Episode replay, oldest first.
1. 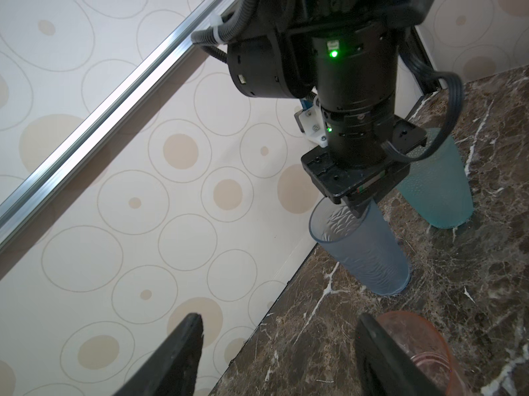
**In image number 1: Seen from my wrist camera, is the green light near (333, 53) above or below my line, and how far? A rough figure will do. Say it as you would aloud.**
one hundred millimetres up

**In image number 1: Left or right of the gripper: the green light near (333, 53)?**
right

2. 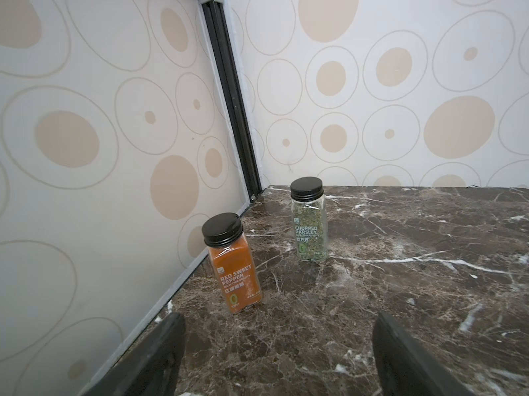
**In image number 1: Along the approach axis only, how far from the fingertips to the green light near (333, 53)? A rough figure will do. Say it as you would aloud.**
ninety-four millimetres

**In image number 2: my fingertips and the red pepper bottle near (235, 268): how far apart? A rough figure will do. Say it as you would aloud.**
one hundred fifty-four millimetres

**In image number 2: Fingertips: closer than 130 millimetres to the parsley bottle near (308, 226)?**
no

